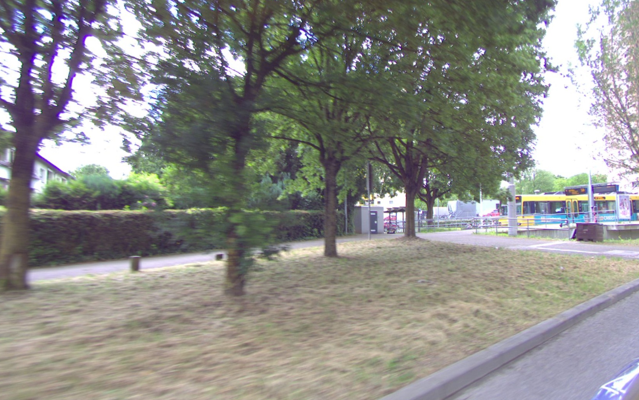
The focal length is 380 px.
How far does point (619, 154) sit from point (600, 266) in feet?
41.7

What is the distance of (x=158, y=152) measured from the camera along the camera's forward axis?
4.48m

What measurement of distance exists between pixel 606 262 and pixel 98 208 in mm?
14710

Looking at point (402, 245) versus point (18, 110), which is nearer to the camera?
point (18, 110)

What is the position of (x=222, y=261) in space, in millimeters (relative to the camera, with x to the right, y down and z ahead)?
(-2402, 1475, 9425)

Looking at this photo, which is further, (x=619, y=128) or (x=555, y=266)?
(x=619, y=128)

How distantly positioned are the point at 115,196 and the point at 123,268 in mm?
6109

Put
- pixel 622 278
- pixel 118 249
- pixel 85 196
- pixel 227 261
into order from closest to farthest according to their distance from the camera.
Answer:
pixel 622 278
pixel 227 261
pixel 118 249
pixel 85 196

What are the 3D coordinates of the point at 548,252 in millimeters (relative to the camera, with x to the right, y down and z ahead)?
(6730, 1501, 11563)

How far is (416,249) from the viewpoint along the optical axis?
1147 centimetres

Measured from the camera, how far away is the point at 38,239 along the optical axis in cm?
1047

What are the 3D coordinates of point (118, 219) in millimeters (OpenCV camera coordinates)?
(-6473, 608, 12118)

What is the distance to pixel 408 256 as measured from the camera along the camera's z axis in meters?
9.56

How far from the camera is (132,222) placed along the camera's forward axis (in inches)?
489

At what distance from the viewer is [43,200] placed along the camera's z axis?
39.9ft

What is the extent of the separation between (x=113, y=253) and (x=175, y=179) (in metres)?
8.75

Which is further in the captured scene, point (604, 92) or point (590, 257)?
point (604, 92)

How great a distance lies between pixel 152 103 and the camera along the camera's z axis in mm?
4076

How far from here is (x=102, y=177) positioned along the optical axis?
45.1 feet

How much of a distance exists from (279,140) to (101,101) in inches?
229

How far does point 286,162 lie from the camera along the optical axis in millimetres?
24551

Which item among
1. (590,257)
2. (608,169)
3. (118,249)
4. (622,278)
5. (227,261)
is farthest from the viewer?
(608,169)

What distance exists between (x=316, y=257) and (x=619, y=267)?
21.9 feet
